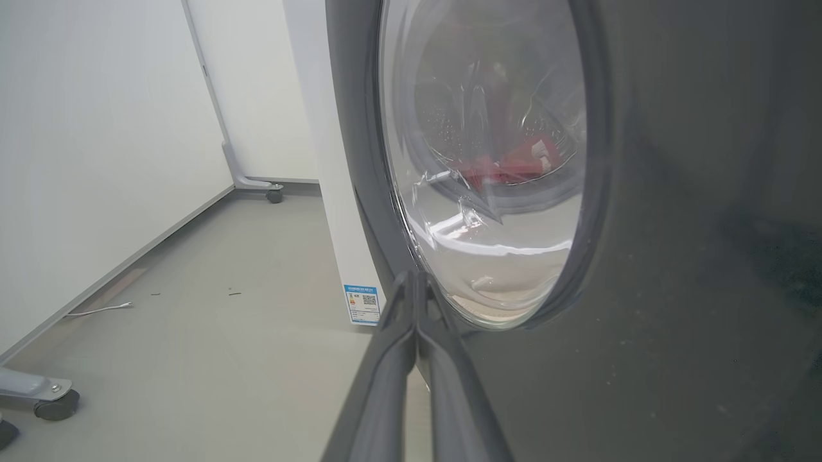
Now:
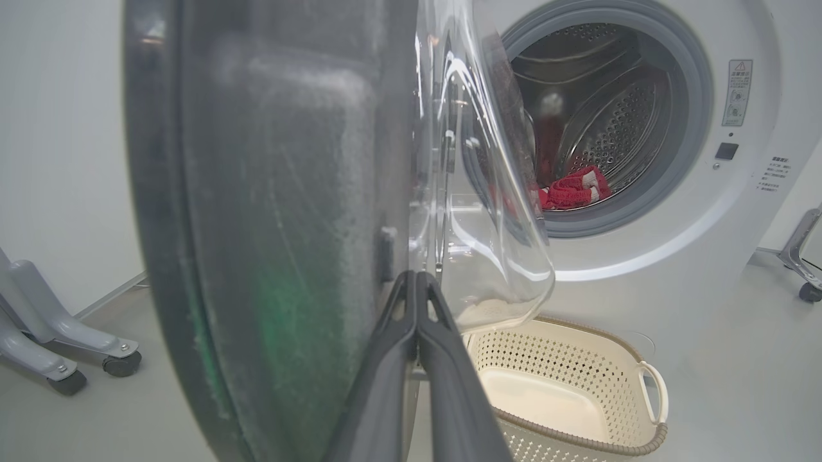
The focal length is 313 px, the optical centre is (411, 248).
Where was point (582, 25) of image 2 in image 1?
out of view
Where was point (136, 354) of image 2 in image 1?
[71, 393]
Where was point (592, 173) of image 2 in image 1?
[541, 143]
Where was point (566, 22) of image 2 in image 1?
out of view
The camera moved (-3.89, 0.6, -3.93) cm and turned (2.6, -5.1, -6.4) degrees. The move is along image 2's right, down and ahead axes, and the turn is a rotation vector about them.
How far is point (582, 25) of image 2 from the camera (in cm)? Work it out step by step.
In image 1: out of view, so can't triangulate
Depth by eye ~ 37.8 cm
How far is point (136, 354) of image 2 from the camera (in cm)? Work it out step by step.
In image 1: (71, 393)
Lens distortion: too large to triangulate
Depth by eye ~ 61.6 cm
